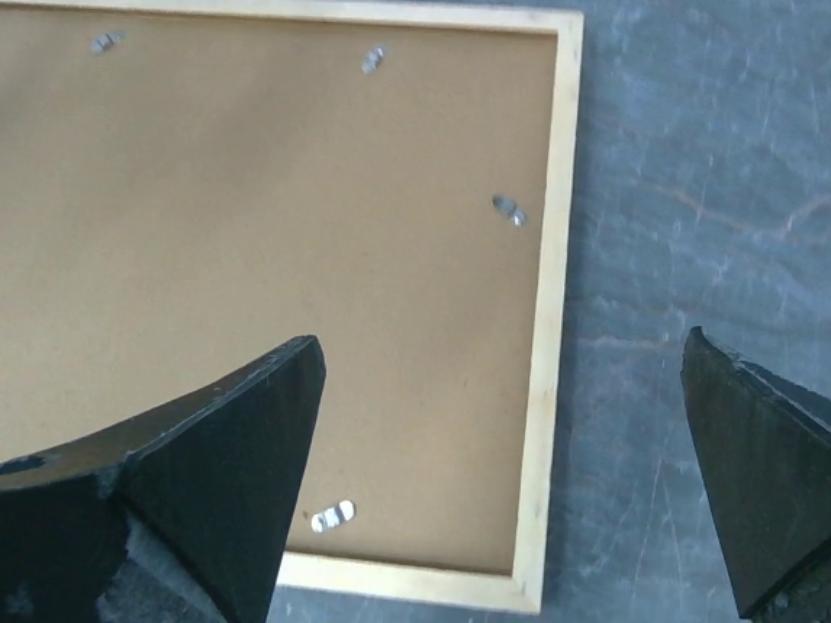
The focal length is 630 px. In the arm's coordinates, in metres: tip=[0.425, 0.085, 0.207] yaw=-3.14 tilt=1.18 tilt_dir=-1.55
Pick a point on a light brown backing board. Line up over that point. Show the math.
Light brown backing board: pixel (192, 196)
Spot straight below the gripper: (513, 411)
Gap right in the image ≈ -0.191 m
Gap up in the image ≈ 0.124 m
Image right, in the arm's axes = (cos(yaw), sin(yaw)) = (cos(-3.14), sin(-3.14)) = (-1.000, -0.002)
Image up, in the arm's axes = (-sin(yaw), cos(yaw)) = (0.002, -1.000)
Move = gap right · image right + gap up · image up = -0.191 · (-1.000, -0.002) + 0.124 · (0.002, -1.000) = (0.191, -0.124) m
Goal = tip + move = (0.425, 0.085) + (0.191, -0.124) = (0.616, -0.039) m
Length of the move = √(0.191² + (-0.124)²) = 0.228 m
Lined up already (within 0.02 m)? 0.228 ≥ 0.02, so no
